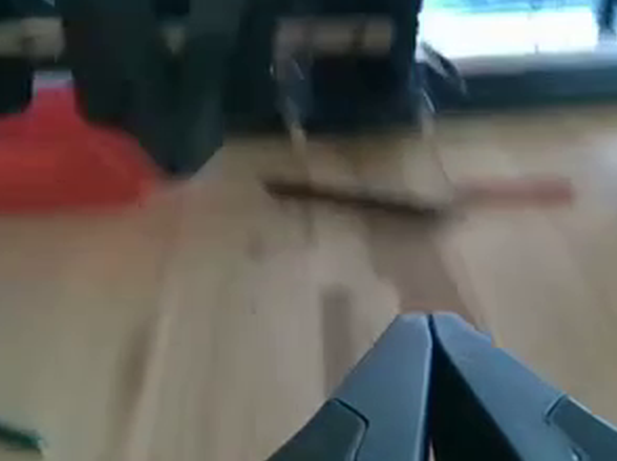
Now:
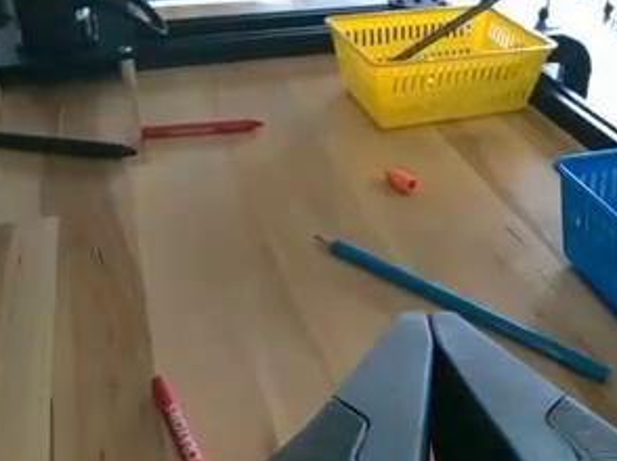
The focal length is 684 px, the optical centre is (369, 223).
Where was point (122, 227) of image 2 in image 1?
[463, 299]
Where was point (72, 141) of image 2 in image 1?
[384, 195]
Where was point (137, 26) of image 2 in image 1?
[431, 75]
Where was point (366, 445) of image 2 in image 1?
on the gripper
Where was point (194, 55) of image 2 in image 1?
[486, 105]
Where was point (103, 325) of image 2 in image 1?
hidden
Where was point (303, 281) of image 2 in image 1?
out of view
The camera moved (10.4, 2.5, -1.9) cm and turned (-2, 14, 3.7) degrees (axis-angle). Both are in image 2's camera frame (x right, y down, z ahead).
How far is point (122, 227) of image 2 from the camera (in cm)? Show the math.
In image 1: (463, 299)
Lens distortion: small
Corrected for the turn = (463, 299) rotated by (2, -14, -3.7) degrees = (299, 274)
Shift in x = 299 - 122 = 177 px
Pixels from centre = 299 - 369 = -70 px
Depth = (focal length · move right - pixels from centre · move ahead) / shift = (684 · 10.4 - (-70) · (-1.9)) / 177 = (7113.6 - 133) / 177 = 6980.6 / 177 = 39.4 cm
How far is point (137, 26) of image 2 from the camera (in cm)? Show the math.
In image 1: (431, 75)
Lens distortion: small
Corrected for the turn = (431, 75) rotated by (2, -14, -3.7) degrees = (252, 50)
Shift in x = 252 - 137 = 115 px
Pixels from centre = 252 - 369 = -117 px
Depth = (focal length · move right - pixels from centre · move ahead) / shift = (684 · 10.4 - (-117) · (-1.9)) / 115 = (7113.6 - 222.3) / 115 = 6891.3 / 115 = 59.9 cm
